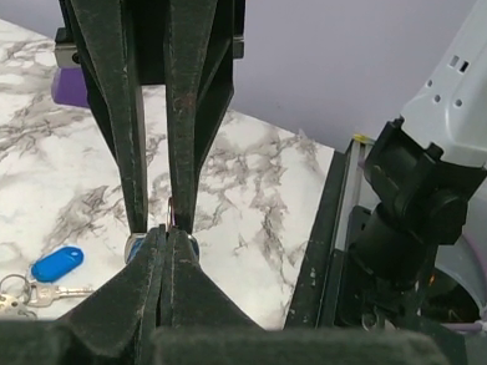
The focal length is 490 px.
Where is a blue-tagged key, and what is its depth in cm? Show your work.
Position in the image: (49, 269)
Opposite edges: (34, 277), (81, 251)
Span in pixels = √((81 − 34)² + (277 − 251)²) = 54 px
Physical span ≈ 4.4 cm
Distance from the camera = focal length × physical span ÷ span in pixels = 490 × 4.4 ÷ 54 = 39.9 cm
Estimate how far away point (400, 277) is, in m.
0.45
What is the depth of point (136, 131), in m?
0.15
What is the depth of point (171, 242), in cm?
13.3
